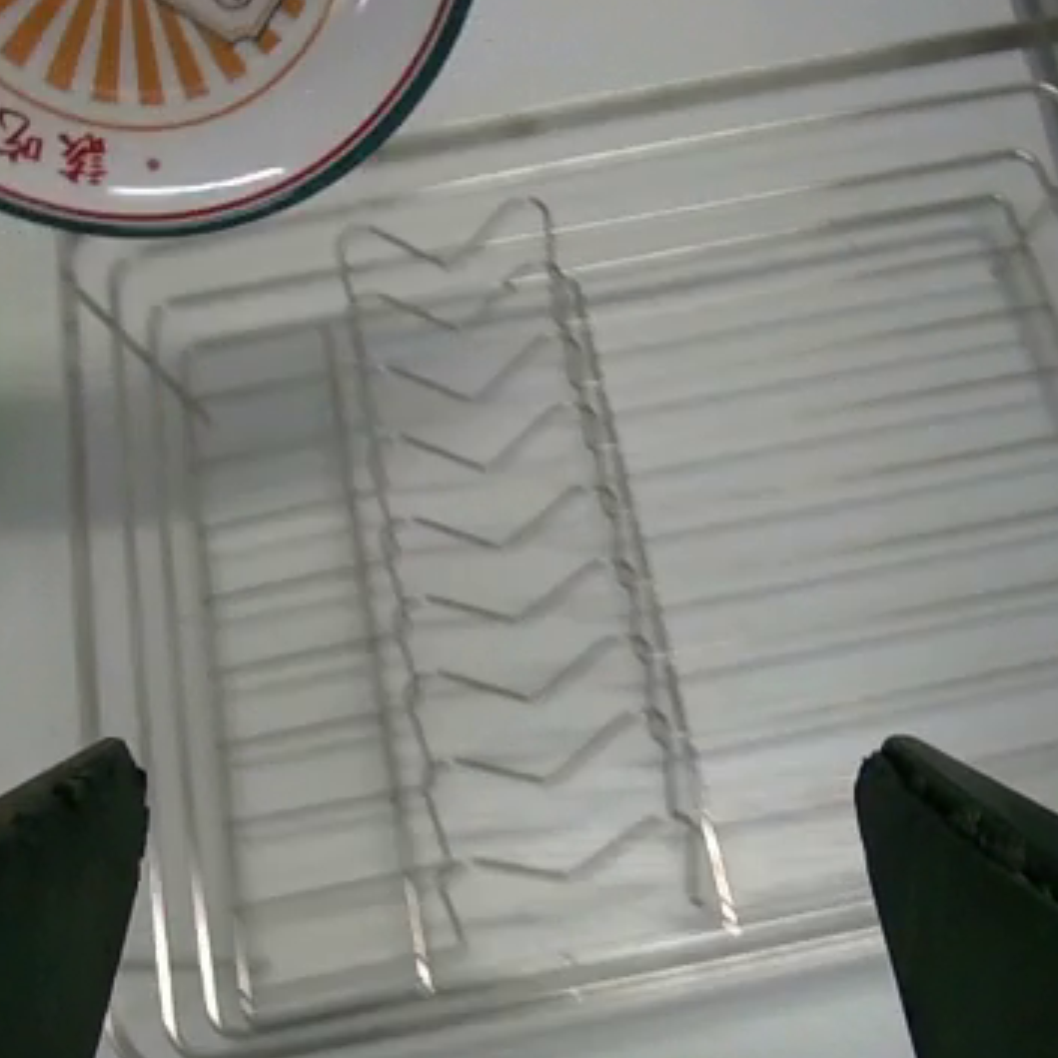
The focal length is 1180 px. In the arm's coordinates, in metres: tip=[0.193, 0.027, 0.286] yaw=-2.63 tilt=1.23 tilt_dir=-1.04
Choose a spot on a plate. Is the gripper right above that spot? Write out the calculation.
Plate: at (121, 43)
Going straight down, the gripper lands at: (564, 954)
Offset right in the picture ~ -0.100 m
Offset up in the picture ~ 0.208 m
Picture right, in the arm's axes = (cos(yaw), sin(yaw)) = (cos(-2.63), sin(-2.63)) = (-0.872, -0.490)
Picture up, in the arm's axes = (-sin(yaw), cos(yaw)) = (0.490, -0.872)
Move = offset right * picture right + offset up * picture up = -0.100 * (-0.872, -0.490) + 0.208 * (0.490, -0.872) = (0.189, -0.132) m
Target = tip + move = (0.193, 0.027) + (0.189, -0.132) = (0.382, -0.105) m
Distance to move = sqrt(0.189**2 + (-0.132)**2) = 0.231 m
Lined up (within 0.02 m)? 0.231 >= 0.02, so no
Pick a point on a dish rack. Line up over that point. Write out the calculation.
Dish rack: at (660, 448)
Going straight down, the gripper lands at: (564, 954)
Offset right in the picture ~ 0.047 m
Offset up in the picture ~ 0.200 m
Picture right, in the arm's axes = (cos(yaw), sin(yaw)) = (cos(-2.63), sin(-2.63)) = (-0.872, -0.490)
Picture up, in the arm's axes = (-sin(yaw), cos(yaw)) = (0.490, -0.872)
Move = offset right * picture right + offset up * picture up = 0.047 * (-0.872, -0.490) + 0.200 * (0.490, -0.872) = (0.057, -0.197) m
Target = tip + move = (0.193, 0.027) + (0.057, -0.197) = (0.250, -0.170) m
Distance to move = sqrt(0.057**2 + (-0.197)**2) = 0.205 m
Lined up already (within 0.02 m)? 0.205 >= 0.02, so no
